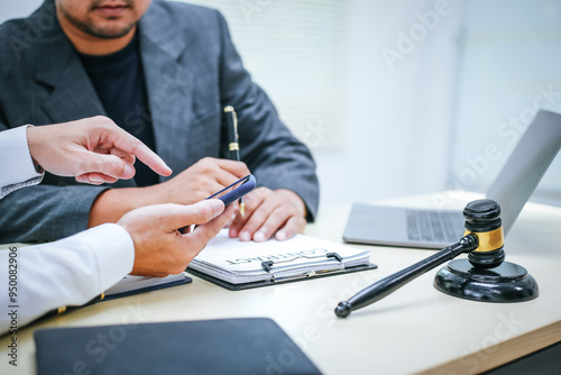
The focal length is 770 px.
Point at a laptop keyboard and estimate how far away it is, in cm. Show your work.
Pixel: (434, 226)
Opposite edges: (407, 223), (465, 229)
Size in pixels = sqrt((465 - 407)^2 + (229 - 223)^2) = 58 px
Physical size ≈ 9.8 cm
Distance from the camera = focal length * physical size / size in pixels = 770 * 9.8 / 58 = 130.1 cm
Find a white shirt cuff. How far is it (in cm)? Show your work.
Pixel: (110, 252)
Opposite edges: (102, 225), (119, 280)
Size in pixels = sqrt((119 - 102)^2 + (280 - 225)^2) = 58 px
Physical size ≈ 6.9 cm
Distance from the camera = focal length * physical size / size in pixels = 770 * 6.9 / 58 = 91.6 cm
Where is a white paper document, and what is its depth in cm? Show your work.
Pixel: (274, 258)
Opposite edges: (189, 265), (368, 256)
Size in pixels = sqrt((368 - 189)^2 + (265 - 256)^2) = 179 px
Physical size ≈ 24.9 cm
Distance from the camera = focal length * physical size / size in pixels = 770 * 24.9 / 179 = 107.1 cm
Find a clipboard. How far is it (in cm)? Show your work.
Pixel: (281, 281)
Opposite edges: (189, 272), (377, 267)
Size in pixels = sqrt((377 - 189)^2 + (272 - 267)^2) = 188 px
Physical size ≈ 24.8 cm
Distance from the camera = focal length * physical size / size in pixels = 770 * 24.8 / 188 = 101.6 cm
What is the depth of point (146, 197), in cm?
124.8
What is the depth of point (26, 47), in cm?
148.6
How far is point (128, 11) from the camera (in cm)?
148.1
